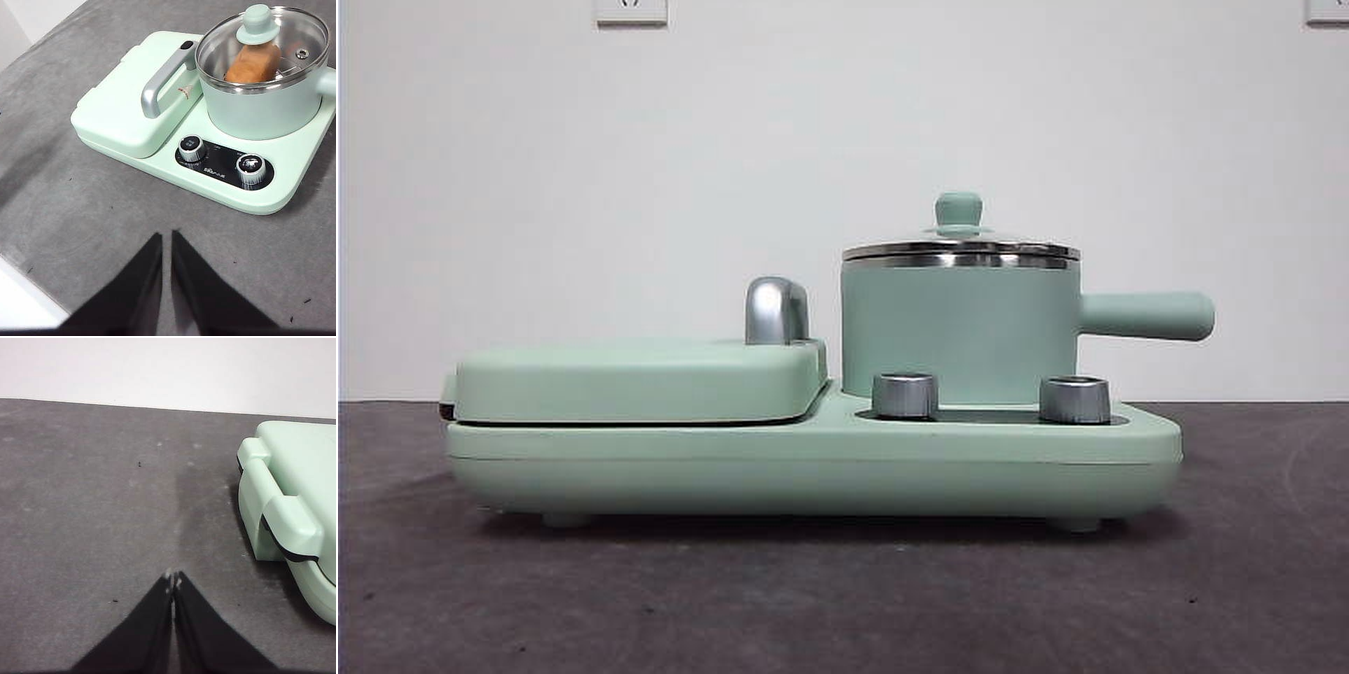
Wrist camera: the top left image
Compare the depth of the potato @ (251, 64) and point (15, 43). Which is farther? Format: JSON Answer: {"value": "point (15, 43)"}
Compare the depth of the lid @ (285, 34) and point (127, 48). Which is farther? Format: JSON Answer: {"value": "point (127, 48)"}
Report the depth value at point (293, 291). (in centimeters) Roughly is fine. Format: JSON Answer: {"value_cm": 35}
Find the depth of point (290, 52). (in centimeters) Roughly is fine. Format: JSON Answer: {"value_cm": 38}
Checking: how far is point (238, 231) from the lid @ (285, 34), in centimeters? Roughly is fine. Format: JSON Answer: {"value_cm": 26}
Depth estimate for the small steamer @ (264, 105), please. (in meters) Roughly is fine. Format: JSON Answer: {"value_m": 0.37}
